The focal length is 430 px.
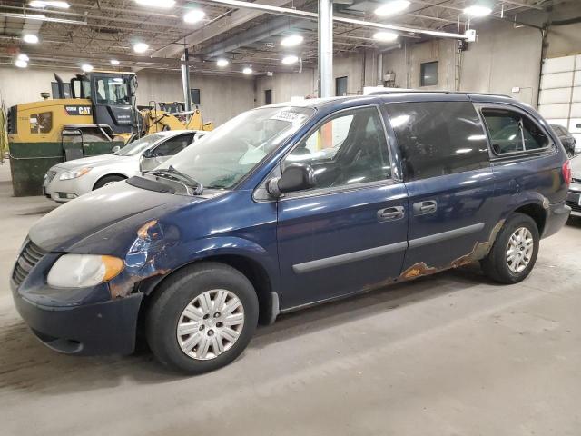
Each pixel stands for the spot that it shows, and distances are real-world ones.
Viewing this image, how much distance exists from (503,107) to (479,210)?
3.24ft

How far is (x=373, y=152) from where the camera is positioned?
296 cm

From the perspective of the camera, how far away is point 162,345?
232 cm

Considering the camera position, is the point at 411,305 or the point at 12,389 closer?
the point at 12,389

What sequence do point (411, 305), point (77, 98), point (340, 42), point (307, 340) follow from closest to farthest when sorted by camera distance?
point (307, 340) → point (411, 305) → point (77, 98) → point (340, 42)

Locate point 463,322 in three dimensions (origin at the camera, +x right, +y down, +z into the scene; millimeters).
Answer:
(1257, 755, 3150)

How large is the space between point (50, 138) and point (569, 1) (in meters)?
13.9

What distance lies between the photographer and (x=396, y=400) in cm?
226

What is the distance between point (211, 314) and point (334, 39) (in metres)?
15.9

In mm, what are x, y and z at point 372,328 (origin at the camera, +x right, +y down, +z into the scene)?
(580, 778, 3059)

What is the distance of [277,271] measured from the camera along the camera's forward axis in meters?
2.57

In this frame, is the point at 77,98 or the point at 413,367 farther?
the point at 77,98

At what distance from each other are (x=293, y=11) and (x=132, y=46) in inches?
420

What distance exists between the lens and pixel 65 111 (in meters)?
10.4

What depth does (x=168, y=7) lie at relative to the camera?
39.5 feet

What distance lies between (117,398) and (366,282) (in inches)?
65.3

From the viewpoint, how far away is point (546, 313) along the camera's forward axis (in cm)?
328

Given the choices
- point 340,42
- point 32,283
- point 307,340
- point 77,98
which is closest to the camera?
point 32,283

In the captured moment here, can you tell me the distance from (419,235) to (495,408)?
120 cm

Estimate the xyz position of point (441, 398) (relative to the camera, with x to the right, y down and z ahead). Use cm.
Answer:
(79, 94, 227)

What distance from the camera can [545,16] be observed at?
12352 millimetres

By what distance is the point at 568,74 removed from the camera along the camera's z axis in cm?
1176

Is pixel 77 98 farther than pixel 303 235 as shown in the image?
Yes
